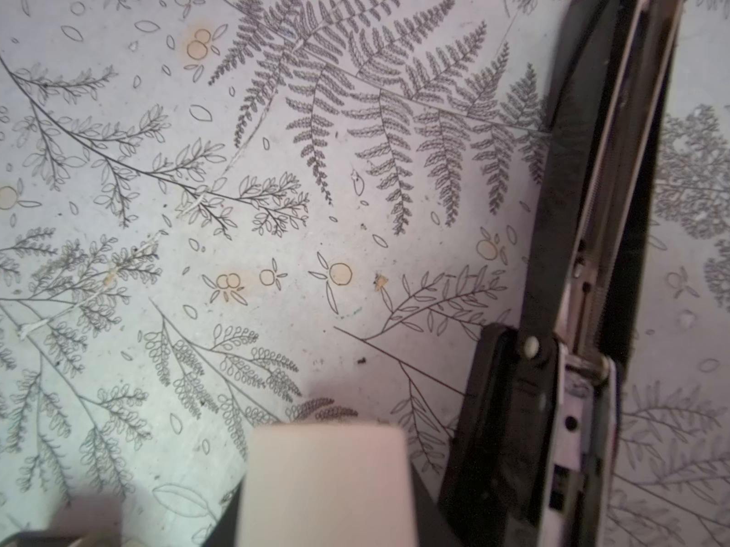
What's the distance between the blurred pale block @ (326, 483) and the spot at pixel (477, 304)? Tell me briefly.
The distance is about 8.0 centimetres.
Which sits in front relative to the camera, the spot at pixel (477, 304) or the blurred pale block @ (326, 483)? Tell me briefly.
Going with the blurred pale block @ (326, 483).
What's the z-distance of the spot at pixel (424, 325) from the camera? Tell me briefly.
The camera is 11.6 centimetres from the spot at pixel (424, 325).
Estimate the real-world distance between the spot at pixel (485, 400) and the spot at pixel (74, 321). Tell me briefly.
Somewhere around 14.8 centimetres.
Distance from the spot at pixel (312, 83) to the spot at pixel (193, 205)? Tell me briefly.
They're about 6.7 centimetres apart.
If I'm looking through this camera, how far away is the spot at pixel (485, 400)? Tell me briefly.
The depth is 10.6 centimetres.
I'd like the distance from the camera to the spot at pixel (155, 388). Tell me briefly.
10.4 centimetres.
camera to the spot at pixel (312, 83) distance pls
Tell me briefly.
The spot at pixel (312, 83) sits about 12.3 centimetres away.
